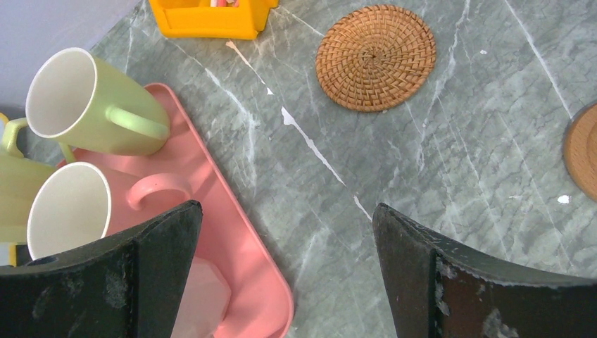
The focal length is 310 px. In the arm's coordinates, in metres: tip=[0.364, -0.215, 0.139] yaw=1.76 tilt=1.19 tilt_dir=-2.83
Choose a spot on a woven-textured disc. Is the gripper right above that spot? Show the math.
Woven-textured disc: at (376, 52)
Spot straight below the gripper: (333, 229)
Gap right in the image: about 0.046 m
Gap up in the image: about 0.157 m
Image right, in the arm's axes = (cos(yaw), sin(yaw)) = (cos(1.76), sin(1.76)) = (-0.188, 0.982)
Image up, in the arm's axes = (-sin(yaw), cos(yaw)) = (-0.982, -0.188)
Move = gap right * image right + gap up * image up = 0.046 * (-0.188, 0.982) + 0.157 * (-0.982, -0.188) = (-0.163, 0.016) m
Target = tip + move = (0.364, -0.215) + (-0.163, 0.016) = (0.201, -0.199) m
Length of the move = sqrt((-0.163)^2 + 0.016^2) = 0.164 m
Lined up (within 0.02 m)? 0.164 >= 0.02, so no
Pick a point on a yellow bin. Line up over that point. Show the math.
Yellow bin: at (187, 19)
Spot straight below the gripper: (333, 229)
Gap right in the image: about -0.138 m
Gap up in the image: about 0.212 m
Image right, in the arm's axes = (cos(yaw), sin(yaw)) = (cos(1.76), sin(1.76)) = (-0.188, 0.982)
Image up, in the arm's axes = (-sin(yaw), cos(yaw)) = (-0.982, -0.188)
Move = gap right * image right + gap up * image up = -0.138 * (-0.188, 0.982) + 0.212 * (-0.982, -0.188) = (-0.182, -0.175) m
Target = tip + move = (0.364, -0.215) + (-0.182, -0.175) = (0.182, -0.390) m
Length of the move = sqrt((-0.182)^2 + (-0.175)^2) = 0.252 m
Lined up before moving (within 0.02 m)? 0.252 >= 0.02, so no
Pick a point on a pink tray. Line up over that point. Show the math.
Pink tray: at (231, 246)
Spot straight below the gripper: (333, 229)
Gap right in the image: about -0.096 m
Gap up in the image: about -0.015 m
Image right, in the arm's axes = (cos(yaw), sin(yaw)) = (cos(1.76), sin(1.76)) = (-0.188, 0.982)
Image up, in the arm's axes = (-sin(yaw), cos(yaw)) = (-0.982, -0.188)
Move = gap right * image right + gap up * image up = -0.096 * (-0.188, 0.982) + (-0.015) * (-0.982, -0.188) = (0.033, -0.091) m
Target = tip + move = (0.364, -0.215) + (0.033, -0.091) = (0.397, -0.306) m
Length of the move = sqrt(0.033^2 + (-0.091)^2) = 0.097 m
Lined up before moving (within 0.02 m)? 0.097 >= 0.02, so no
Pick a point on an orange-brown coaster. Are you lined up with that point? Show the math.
Orange-brown coaster: at (581, 137)
Spot straight below the gripper: (333, 229)
Gap right in the image: about 0.182 m
Gap up in the image: about 0.059 m
Image right, in the arm's axes = (cos(yaw), sin(yaw)) = (cos(1.76), sin(1.76)) = (-0.188, 0.982)
Image up, in the arm's axes = (-sin(yaw), cos(yaw)) = (-0.982, -0.188)
Move = gap right * image right + gap up * image up = 0.182 * (-0.188, 0.982) + 0.059 * (-0.982, -0.188) = (-0.092, 0.168) m
Target = tip + move = (0.364, -0.215) + (-0.092, 0.168) = (0.272, -0.047) m
Length of the move = sqrt((-0.092)^2 + 0.168^2) = 0.192 m
Lined up (within 0.02 m)? 0.192 >= 0.02, so no
